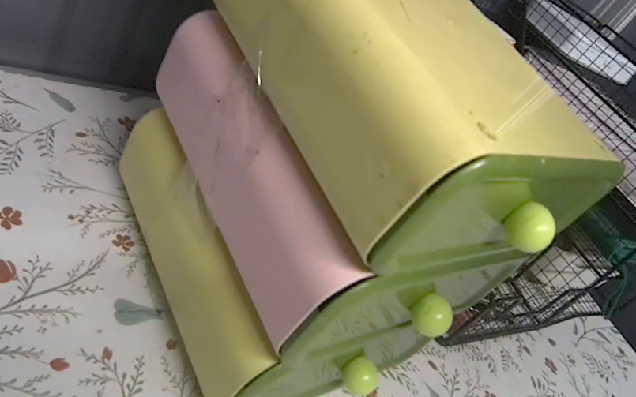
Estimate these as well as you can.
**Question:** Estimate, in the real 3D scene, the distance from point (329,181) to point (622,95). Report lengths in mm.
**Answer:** 667 mm

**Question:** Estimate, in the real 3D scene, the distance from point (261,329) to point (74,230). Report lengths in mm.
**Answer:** 155 mm

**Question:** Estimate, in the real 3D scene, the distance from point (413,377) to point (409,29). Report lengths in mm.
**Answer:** 288 mm

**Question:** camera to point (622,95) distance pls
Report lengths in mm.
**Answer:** 758 mm

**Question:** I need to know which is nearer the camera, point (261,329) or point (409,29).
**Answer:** point (409,29)

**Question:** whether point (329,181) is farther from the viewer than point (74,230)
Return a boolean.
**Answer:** false

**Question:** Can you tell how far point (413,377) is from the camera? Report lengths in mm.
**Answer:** 446 mm

